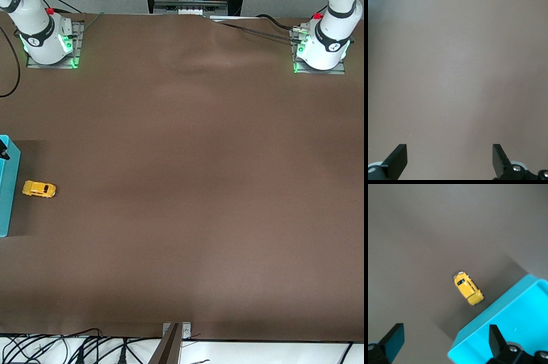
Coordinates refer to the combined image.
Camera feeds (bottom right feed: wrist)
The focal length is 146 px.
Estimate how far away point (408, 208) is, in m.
0.422
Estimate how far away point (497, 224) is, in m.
0.389
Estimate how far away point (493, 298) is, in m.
0.440
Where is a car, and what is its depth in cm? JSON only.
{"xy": [468, 288], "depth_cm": 41.5}
